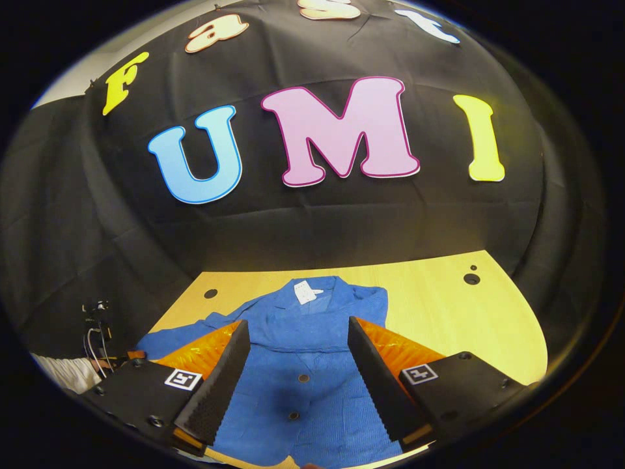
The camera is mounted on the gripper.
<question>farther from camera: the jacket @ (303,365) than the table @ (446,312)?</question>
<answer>No</answer>
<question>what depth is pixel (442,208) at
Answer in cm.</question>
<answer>Approximately 51.3 cm</answer>
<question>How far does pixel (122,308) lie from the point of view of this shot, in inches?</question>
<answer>Approximately 22.5 in</answer>
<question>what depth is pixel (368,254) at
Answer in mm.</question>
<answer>Approximately 645 mm</answer>
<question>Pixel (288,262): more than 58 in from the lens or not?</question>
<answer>No</answer>
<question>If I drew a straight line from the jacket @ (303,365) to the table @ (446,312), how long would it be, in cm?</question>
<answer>Approximately 35.6 cm</answer>
